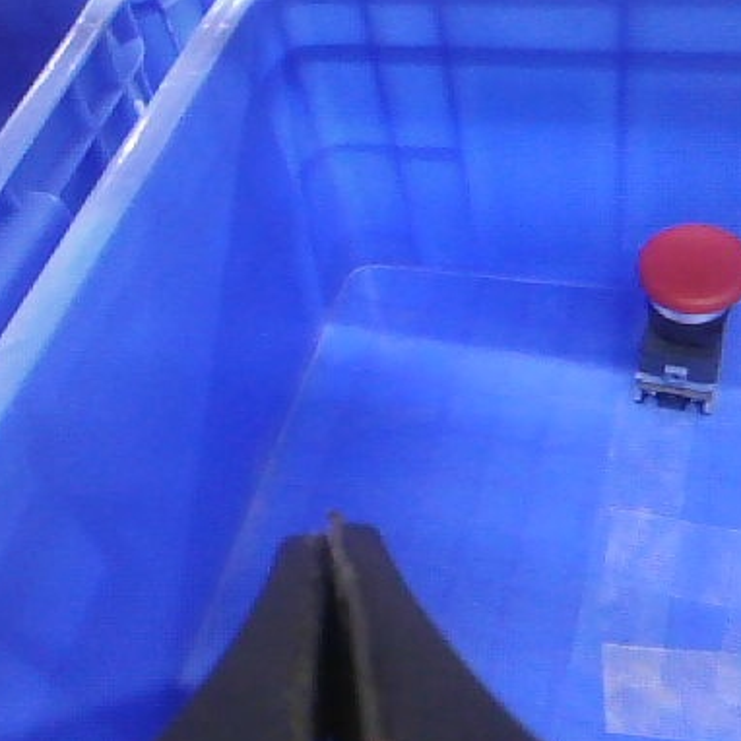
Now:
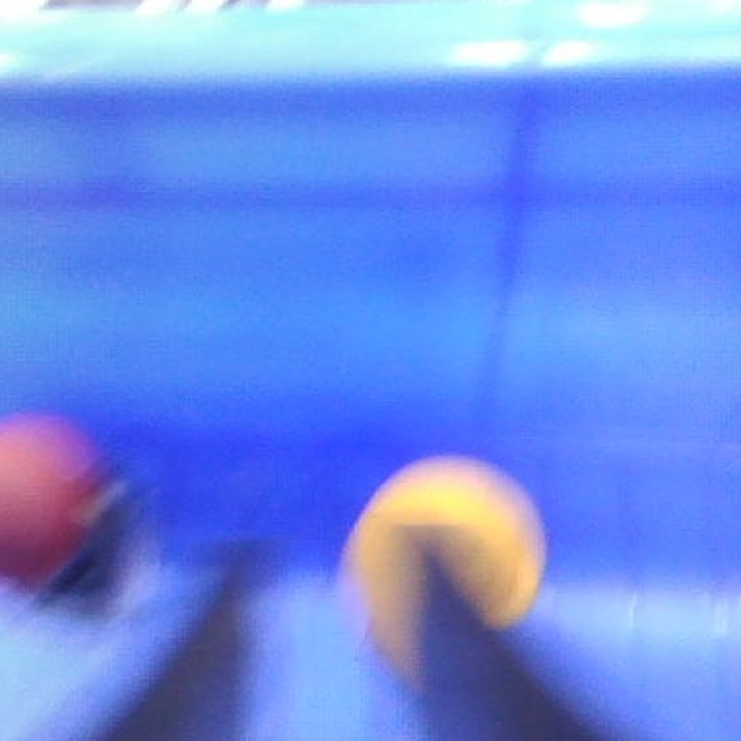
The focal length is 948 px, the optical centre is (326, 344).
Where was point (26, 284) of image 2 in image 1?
[734, 132]
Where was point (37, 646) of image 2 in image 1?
[640, 412]
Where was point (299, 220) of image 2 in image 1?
out of view
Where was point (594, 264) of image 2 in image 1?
out of view
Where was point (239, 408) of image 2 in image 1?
out of view
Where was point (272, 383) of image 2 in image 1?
out of view
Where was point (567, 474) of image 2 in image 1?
out of view
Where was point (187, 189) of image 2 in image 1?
out of view
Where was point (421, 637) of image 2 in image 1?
on the gripper
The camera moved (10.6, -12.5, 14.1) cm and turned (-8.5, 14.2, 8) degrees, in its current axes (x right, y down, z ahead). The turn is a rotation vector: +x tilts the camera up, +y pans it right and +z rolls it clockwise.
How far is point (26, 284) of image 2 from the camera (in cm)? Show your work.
Same point in image 1: (734, 132)
Lens distortion: small
Corrected for the turn = (734, 132) rotated by (8.5, -14.2, -8) degrees = (449, -40)
Shift in x = 449 − 26 = 423 px
Pixels from centre = 449 − 326 = 123 px
Depth = (focal length × move right − pixels from centre × move ahead) ÷ shift = (948 × 10.6 − 123 × 14.1) ÷ 423 = (10048.8 − 1734.3) ÷ 423 = 8314.5 ÷ 423 = 19.7 cm
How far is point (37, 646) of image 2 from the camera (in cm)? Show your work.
Same point in image 1: (640, 412)
Lens distortion: small
Corrected for the turn = (640, 412) rotated by (8.5, -14.2, -8) degrees = (392, 245)
Shift in y = 245 − 646 = -401 px
Pixels from centre = 245 − 344 = -99 px
Depth = (focal length × move down − pixels from centre × move ahead) ÷ shift = (948 × (-12.5) − (-99) × 14.1) ÷ (-401) = (-11850 − (-1395.9)) ÷ (-401) = -10454.1 ÷ (-401) = 26.1 cm
